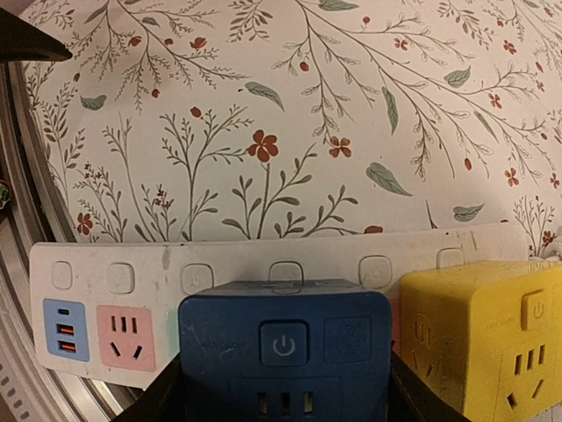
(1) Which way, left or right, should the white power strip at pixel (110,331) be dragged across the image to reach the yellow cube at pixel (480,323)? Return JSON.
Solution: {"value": "right"}
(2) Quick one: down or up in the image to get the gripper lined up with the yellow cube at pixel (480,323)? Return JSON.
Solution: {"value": "up"}
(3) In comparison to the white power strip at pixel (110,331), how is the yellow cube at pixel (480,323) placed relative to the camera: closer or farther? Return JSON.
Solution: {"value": "closer"}
